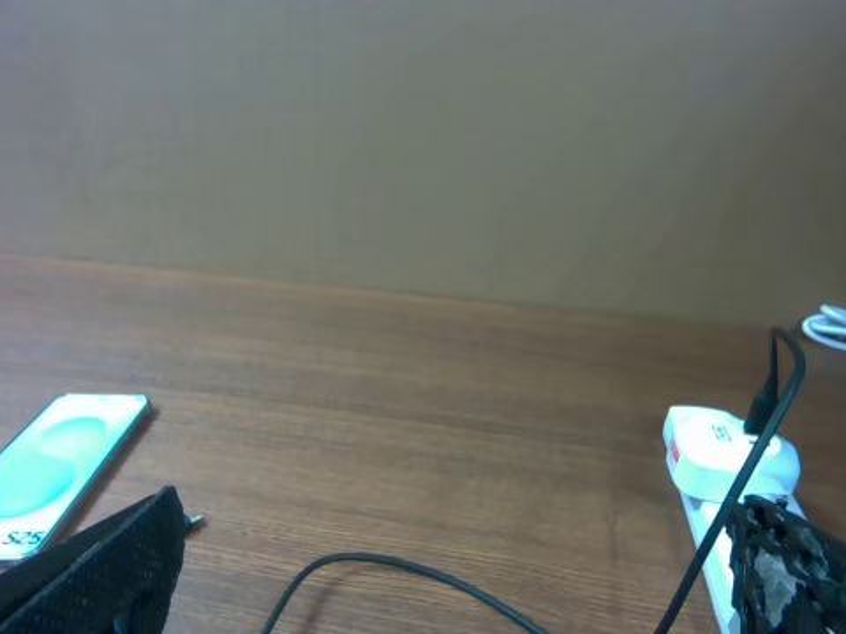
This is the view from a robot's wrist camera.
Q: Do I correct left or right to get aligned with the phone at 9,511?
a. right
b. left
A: b
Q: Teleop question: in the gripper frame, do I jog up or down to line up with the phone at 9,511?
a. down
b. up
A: a
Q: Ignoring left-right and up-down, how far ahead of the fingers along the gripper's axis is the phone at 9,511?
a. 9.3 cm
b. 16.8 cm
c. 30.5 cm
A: b
